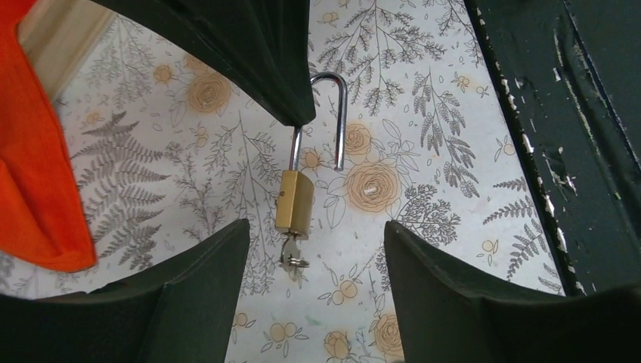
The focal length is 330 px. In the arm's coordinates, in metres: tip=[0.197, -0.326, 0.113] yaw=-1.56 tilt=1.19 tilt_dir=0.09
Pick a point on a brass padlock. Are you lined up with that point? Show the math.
Brass padlock: pixel (295, 200)
Going straight down, the gripper lands at: (345, 249)
Gap right in the picture ≈ -0.007 m
Gap up in the picture ≈ 0.008 m
Picture right, in the arm's axes = (cos(yaw), sin(yaw)) = (cos(-1.56), sin(-1.56)) = (0.011, -1.000)
Picture up, in the arm's axes = (-sin(yaw), cos(yaw)) = (1.000, 0.011)
Move = gap right × picture right + gap up × picture up = -0.007 × (0.011, -1.000) + 0.008 × (1.000, 0.011) = (0.008, 0.007) m
Goal = tip + move = (0.197, -0.326) + (0.008, 0.007) = (0.205, -0.319) m
Length of the move = √(0.008² + 0.007²) = 0.011 m
Lined up (within 0.02 m)? 0.011 < 0.02, so yes
